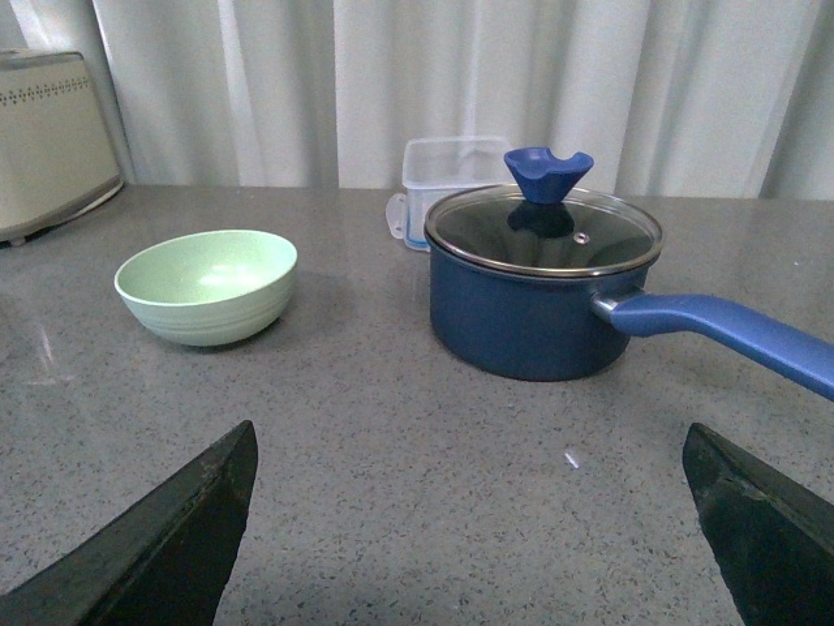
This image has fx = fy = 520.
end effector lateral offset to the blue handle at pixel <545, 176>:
7.5 centimeters to the right
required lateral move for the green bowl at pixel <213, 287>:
Left
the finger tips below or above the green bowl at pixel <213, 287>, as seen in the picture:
Below
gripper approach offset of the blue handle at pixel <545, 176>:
26.5 centimeters
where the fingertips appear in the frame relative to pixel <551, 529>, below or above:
Above
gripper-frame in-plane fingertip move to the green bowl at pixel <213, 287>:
19.0 centimeters to the left and 13.5 centimeters down
